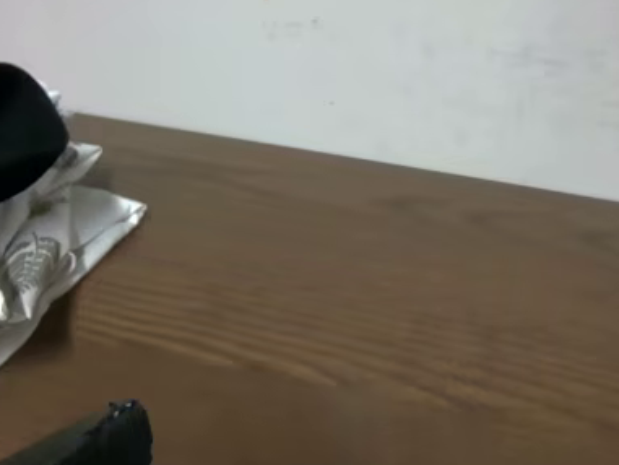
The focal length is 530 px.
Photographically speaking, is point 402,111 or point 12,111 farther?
point 402,111

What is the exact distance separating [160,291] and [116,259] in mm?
56

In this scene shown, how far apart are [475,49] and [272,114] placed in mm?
238

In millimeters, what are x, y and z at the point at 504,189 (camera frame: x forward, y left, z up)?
(571, -220, 49)

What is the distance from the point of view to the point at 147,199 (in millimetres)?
514

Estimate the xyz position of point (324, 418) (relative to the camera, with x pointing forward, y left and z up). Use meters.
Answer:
(0.301, -0.009, -0.106)

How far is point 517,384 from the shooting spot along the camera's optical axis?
32.4cm

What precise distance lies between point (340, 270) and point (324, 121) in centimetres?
23.9

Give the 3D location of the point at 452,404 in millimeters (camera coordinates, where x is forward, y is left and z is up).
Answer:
(310, -87, -104)

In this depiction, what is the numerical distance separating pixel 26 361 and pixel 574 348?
0.353 metres

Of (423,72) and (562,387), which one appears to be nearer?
(562,387)

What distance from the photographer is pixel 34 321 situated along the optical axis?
1.165 ft

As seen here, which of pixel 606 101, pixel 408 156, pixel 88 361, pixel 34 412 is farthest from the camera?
pixel 408 156

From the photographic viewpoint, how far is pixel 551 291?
0.409m

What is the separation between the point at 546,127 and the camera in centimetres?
54.1

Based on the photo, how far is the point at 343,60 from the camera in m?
0.565

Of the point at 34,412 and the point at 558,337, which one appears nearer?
the point at 34,412

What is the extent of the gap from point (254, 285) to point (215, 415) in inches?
4.76

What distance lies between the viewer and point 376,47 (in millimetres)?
549

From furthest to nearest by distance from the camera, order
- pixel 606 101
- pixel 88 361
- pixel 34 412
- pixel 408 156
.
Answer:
pixel 408 156
pixel 606 101
pixel 88 361
pixel 34 412

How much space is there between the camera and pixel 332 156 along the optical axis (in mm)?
619

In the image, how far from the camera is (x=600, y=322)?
37.8cm

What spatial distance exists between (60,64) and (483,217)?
51.7 centimetres
